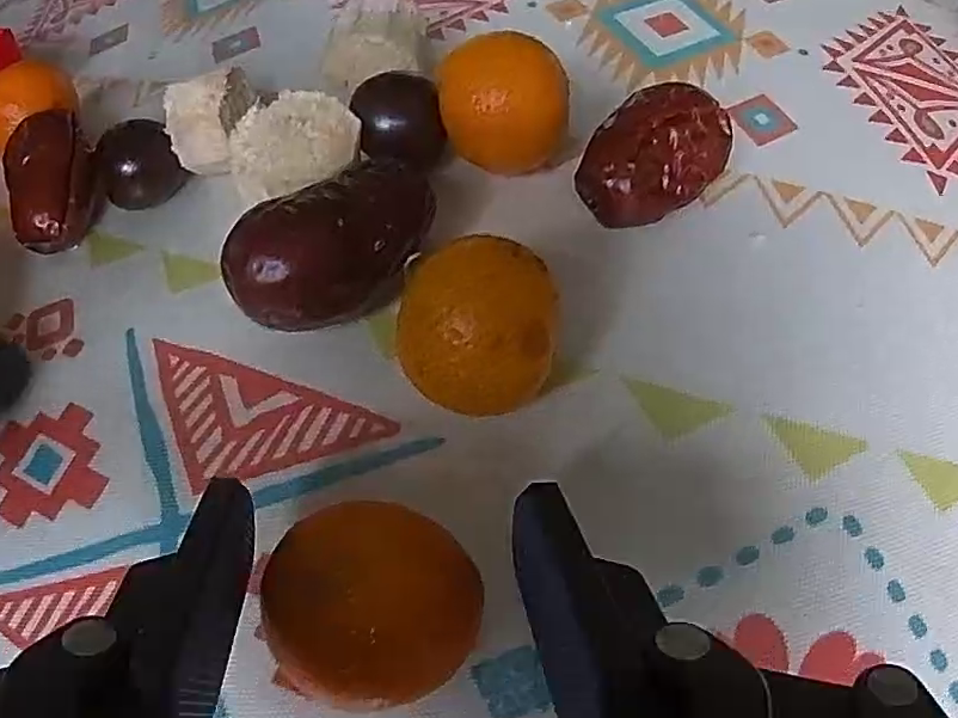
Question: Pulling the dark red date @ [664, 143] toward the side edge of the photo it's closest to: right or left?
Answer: right

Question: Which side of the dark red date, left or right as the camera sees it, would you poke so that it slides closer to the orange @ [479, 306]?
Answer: right

